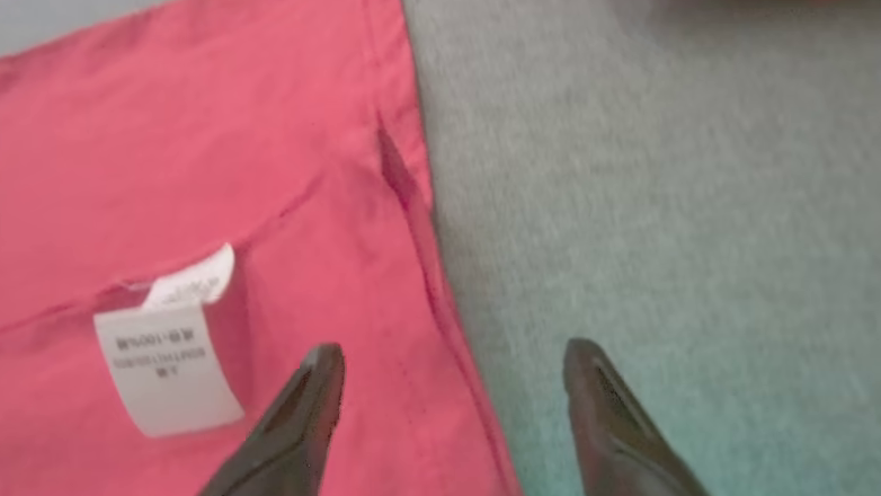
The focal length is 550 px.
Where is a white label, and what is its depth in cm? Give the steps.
Location: (156, 341)
Edges: (143, 310), (192, 430)
Size in the image = √((192 - 143)² + (430 - 310)²) = 130 px
Physical size ≈ 3.2 cm
Depth = focal length × physical size / size in the image = 550 × 3.2 / 130 = 13.5 cm
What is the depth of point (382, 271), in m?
0.143
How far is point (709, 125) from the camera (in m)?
0.153
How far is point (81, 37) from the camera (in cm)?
23.2
